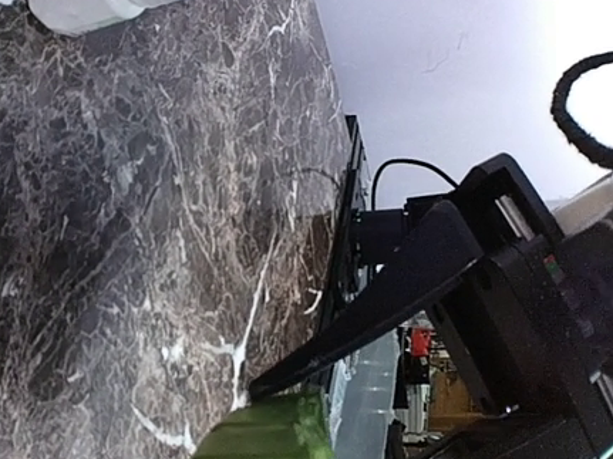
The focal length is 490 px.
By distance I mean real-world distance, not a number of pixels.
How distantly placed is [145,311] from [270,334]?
144 mm

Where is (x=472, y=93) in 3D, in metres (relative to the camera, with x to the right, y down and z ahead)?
(0.236, -0.189, 0.641)

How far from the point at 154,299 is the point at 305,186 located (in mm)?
240

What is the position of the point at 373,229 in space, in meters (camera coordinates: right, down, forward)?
(0.074, 0.000, 0.535)

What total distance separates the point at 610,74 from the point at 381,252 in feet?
1.446

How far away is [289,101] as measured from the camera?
39.2 cm

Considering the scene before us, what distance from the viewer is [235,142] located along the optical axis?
0.923ft

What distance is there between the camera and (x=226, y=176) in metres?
0.268

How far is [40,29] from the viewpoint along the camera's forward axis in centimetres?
13.4

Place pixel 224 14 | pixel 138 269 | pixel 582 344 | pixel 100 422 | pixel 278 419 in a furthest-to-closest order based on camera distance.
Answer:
pixel 224 14 > pixel 138 269 > pixel 100 422 > pixel 582 344 > pixel 278 419

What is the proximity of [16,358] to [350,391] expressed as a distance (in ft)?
1.482

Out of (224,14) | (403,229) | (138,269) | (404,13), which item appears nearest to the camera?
(138,269)

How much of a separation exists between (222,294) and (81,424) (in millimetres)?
119

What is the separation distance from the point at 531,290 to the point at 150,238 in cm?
14.4

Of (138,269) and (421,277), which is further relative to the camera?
(138,269)

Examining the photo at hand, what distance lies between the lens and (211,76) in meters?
0.256

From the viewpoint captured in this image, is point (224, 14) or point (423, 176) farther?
point (423, 176)

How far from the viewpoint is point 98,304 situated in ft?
0.522

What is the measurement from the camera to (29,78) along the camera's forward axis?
5.12 inches

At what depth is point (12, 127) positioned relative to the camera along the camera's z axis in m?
0.124

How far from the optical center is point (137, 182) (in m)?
0.186

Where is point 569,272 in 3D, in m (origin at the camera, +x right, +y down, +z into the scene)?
(0.077, 0.012, 0.129)

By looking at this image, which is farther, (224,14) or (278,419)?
(224,14)
